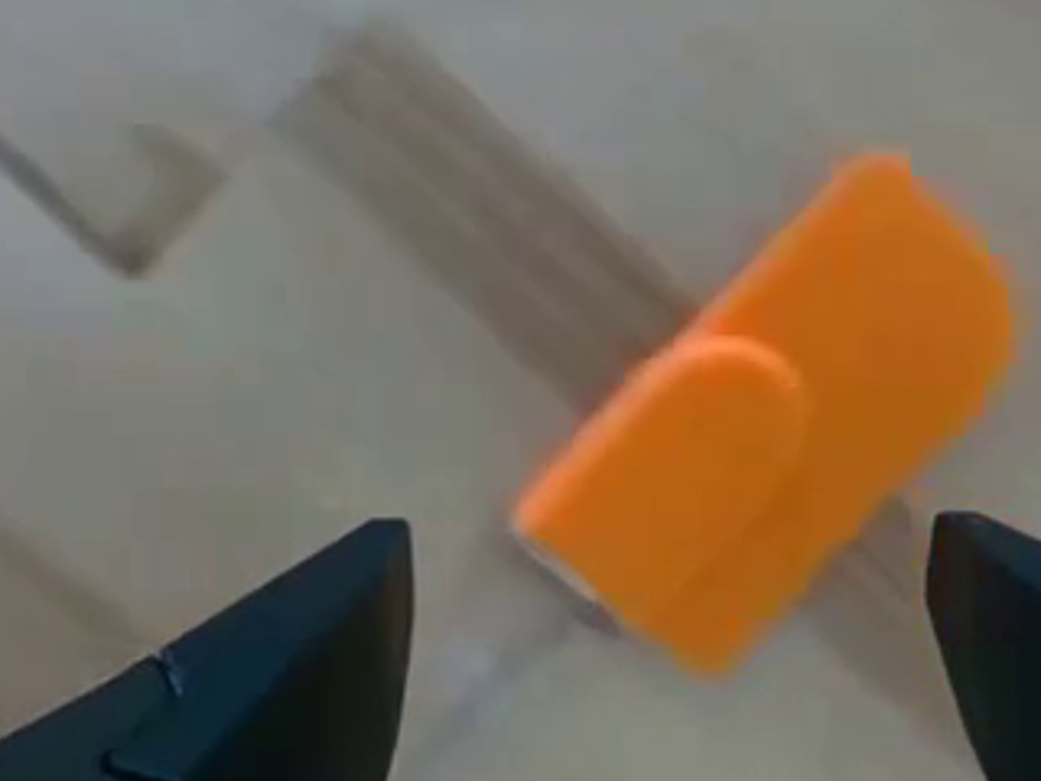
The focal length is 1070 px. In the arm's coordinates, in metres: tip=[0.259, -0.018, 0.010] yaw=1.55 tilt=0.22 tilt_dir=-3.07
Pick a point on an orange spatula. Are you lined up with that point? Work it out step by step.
Orange spatula: at (769, 424)
Going straight down, the gripper lands at: (685, 529)
Error right in the image: about 0.010 m
Error up in the image: about 0.013 m
Image right, in the arm's axes = (cos(yaw), sin(yaw)) = (cos(1.55), sin(1.55)) = (0.021, 1.000)
Image up, in the arm's axes = (-sin(yaw), cos(yaw)) = (-1.000, 0.021)
Move = error right * image right + error up * image up = 0.010 * (0.021, 1.000) + 0.013 * (-1.000, 0.021) = (-0.013, 0.010) m
New position = tip + move = (0.259, -0.018) + (-0.013, 0.010) = (0.246, -0.008) m
Length of the move = sqrt((-0.013)^2 + 0.010^2) = 0.016 m
Lined up (within 0.02 m)? 0.016 < 0.02, so yes
